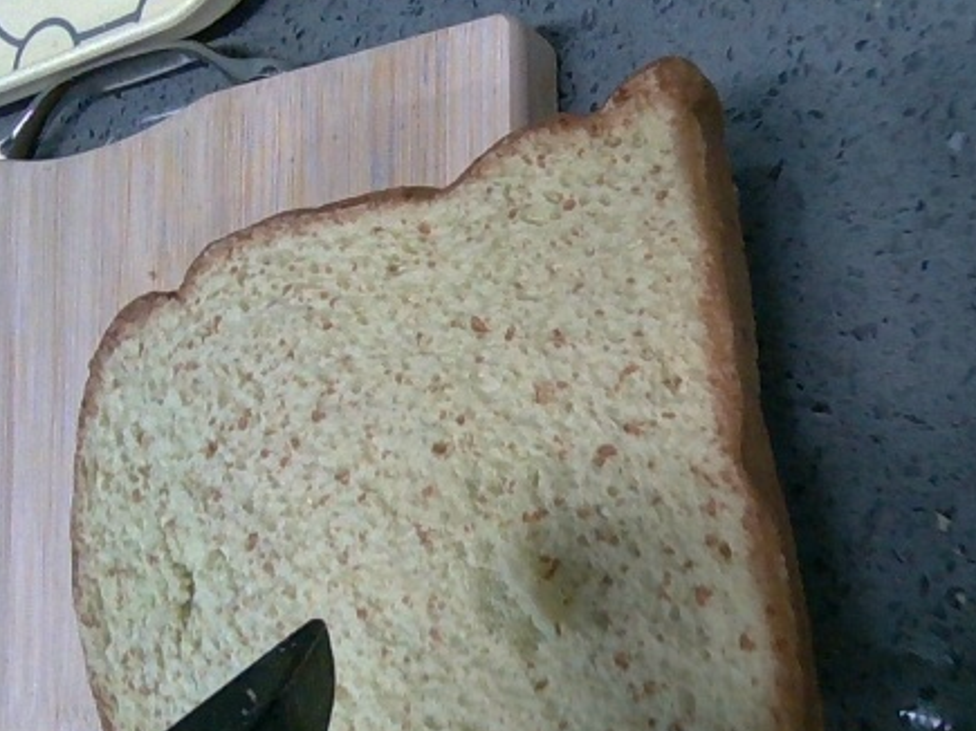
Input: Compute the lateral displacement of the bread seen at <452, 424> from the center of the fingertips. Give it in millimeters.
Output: It comes to 33 mm left.
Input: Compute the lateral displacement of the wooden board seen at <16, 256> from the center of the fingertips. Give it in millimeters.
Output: It comes to 156 mm left.
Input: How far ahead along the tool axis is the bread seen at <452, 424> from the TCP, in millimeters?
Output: Approx. 48 mm.
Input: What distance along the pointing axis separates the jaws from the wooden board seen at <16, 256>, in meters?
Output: 0.14 m from the fingertips.
